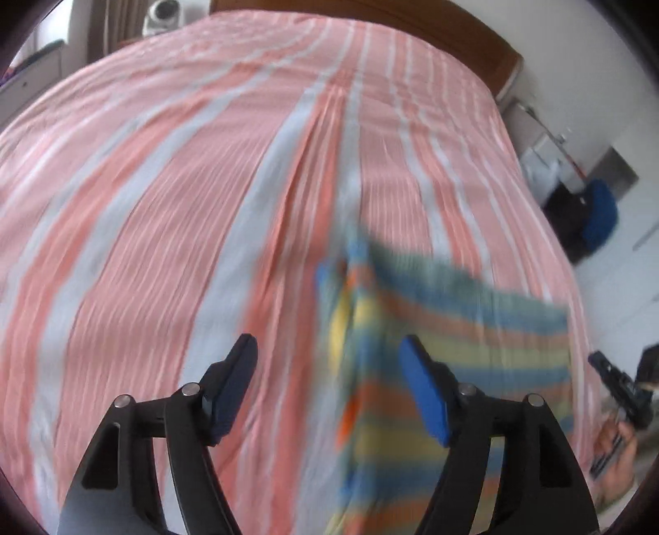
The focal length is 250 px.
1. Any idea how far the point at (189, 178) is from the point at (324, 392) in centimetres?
Straight-line distance, the point at (189, 178) to the point at (324, 392): 19.3 cm.
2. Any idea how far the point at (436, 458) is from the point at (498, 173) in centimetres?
Straight-line distance, the point at (436, 458) to the point at (498, 173): 66.4 cm.
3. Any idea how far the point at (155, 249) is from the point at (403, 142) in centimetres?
Straight-line distance, the point at (155, 249) to the point at (403, 142): 37.9 cm.
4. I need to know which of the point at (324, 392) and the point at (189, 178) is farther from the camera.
Ranking the point at (324, 392) and the point at (189, 178) by depth, the farther comes out as the point at (189, 178).
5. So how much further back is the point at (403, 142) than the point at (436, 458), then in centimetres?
Compared with the point at (436, 458), the point at (403, 142) is farther from the lens by 22.7 cm.
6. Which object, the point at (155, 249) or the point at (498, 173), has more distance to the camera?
Given the point at (155, 249) and the point at (498, 173), the farther one from the lens is the point at (498, 173).
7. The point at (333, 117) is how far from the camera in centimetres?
The z-distance from the camera to the point at (333, 117) is 32.2 cm.
